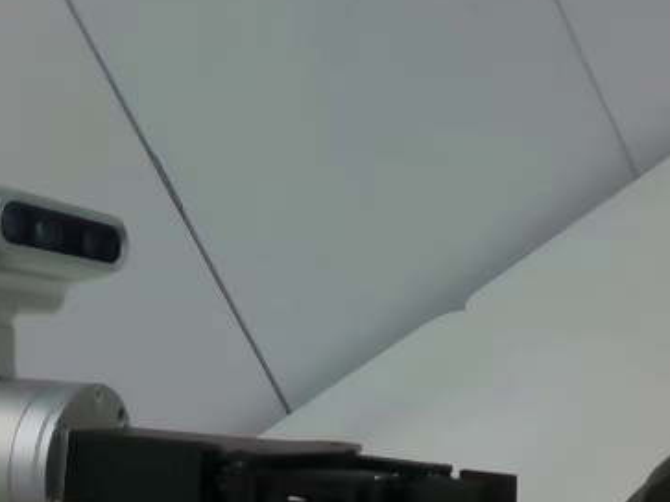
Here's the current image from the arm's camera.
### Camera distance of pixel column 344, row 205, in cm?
91.5 centimetres

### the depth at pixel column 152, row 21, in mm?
832 millimetres

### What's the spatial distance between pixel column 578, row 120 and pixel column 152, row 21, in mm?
393 millimetres

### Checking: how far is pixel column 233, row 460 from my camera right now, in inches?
15.8 inches

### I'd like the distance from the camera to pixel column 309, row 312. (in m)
0.914 metres

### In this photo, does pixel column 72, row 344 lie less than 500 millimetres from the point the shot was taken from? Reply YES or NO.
NO

